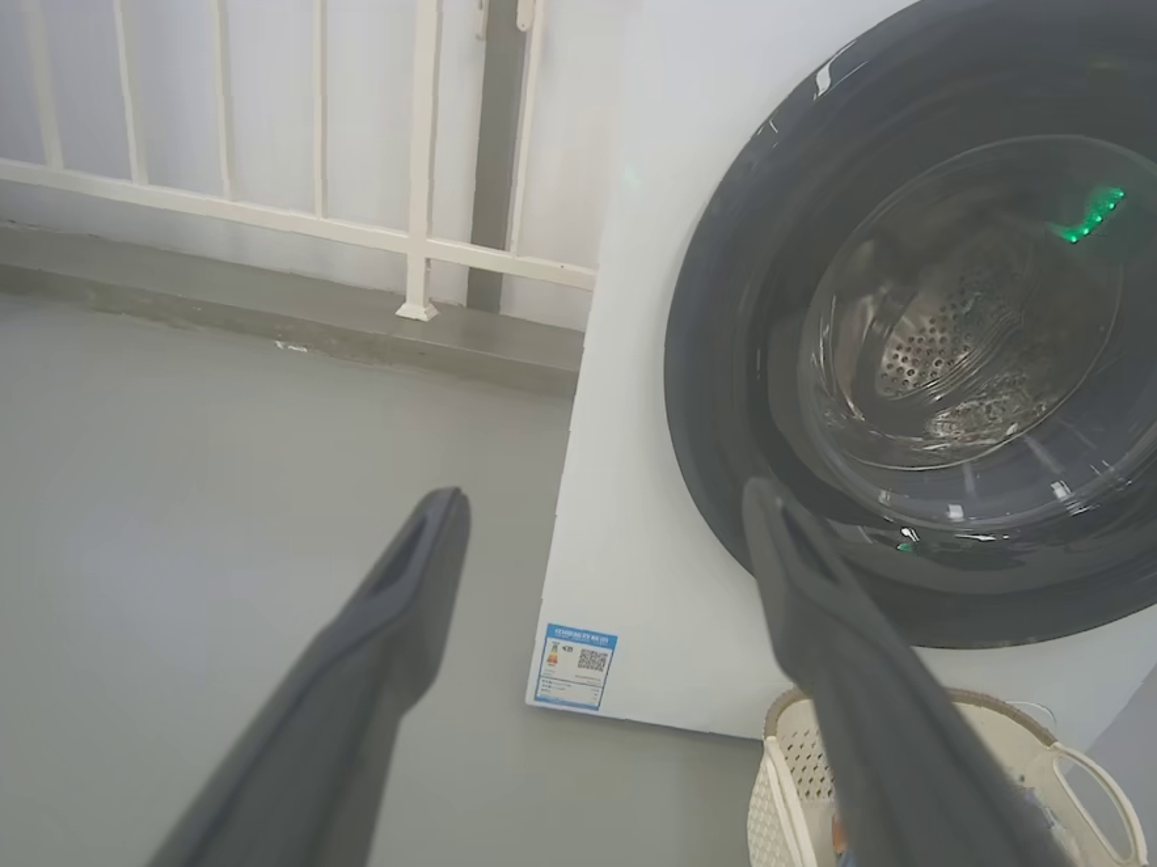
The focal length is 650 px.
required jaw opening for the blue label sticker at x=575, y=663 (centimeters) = 6.4
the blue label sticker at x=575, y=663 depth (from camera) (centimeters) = 60.2
